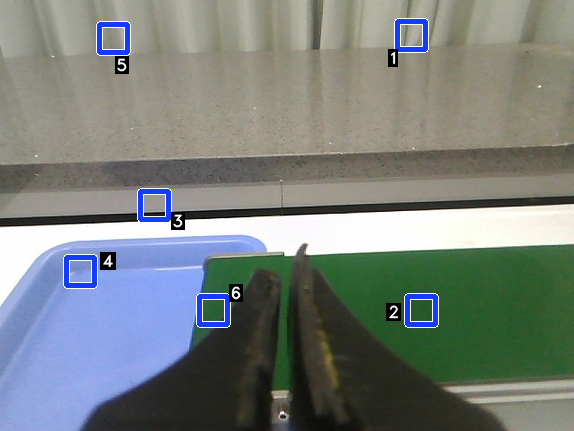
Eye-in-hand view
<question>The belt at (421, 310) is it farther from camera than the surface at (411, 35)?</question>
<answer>Nope</answer>
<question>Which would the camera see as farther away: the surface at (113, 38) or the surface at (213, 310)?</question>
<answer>The surface at (113, 38)</answer>
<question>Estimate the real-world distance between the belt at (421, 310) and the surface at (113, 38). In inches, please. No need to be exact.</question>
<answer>41 inches</answer>
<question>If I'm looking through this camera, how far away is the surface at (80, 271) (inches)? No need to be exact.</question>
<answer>21 inches</answer>
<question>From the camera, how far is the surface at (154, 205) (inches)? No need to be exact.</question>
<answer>25 inches</answer>
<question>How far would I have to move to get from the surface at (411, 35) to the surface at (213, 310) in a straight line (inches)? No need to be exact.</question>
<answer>38 inches</answer>
